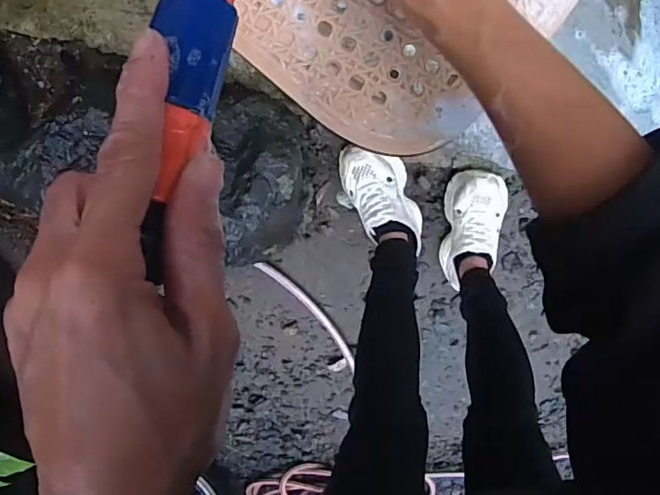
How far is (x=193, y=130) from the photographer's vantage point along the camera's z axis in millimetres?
167

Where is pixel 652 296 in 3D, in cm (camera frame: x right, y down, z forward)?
(13.3, 2.5, 20.0)

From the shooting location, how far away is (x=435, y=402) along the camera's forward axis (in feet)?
4.287

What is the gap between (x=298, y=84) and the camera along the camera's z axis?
35.1cm

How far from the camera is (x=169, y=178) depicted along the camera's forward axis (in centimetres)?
16.3

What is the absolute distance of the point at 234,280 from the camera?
3.784 feet

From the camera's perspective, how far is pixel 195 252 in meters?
0.156

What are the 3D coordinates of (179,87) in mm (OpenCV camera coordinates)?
(-47, -50, 164)

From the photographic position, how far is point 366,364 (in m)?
0.769

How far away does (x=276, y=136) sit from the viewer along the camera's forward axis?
784mm

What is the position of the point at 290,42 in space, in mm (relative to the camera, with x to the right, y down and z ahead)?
(-24, -132, 341)

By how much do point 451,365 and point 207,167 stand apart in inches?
45.49

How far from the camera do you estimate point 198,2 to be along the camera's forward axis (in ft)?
0.558
